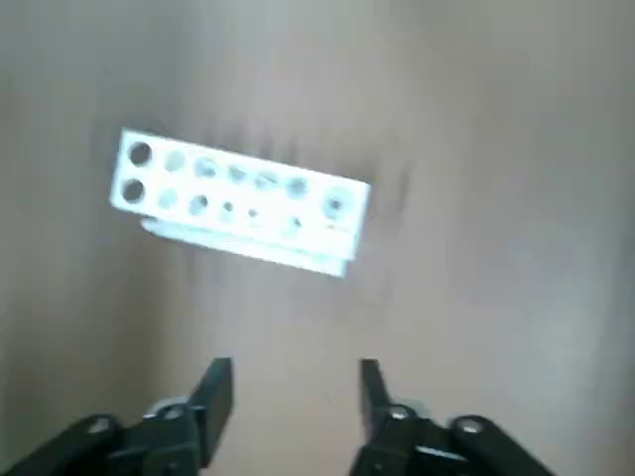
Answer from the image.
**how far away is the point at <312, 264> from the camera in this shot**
16.8 inches

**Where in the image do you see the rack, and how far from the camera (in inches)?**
<239, 202>, 13.9 inches

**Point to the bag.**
The camera can't see the bag from here.

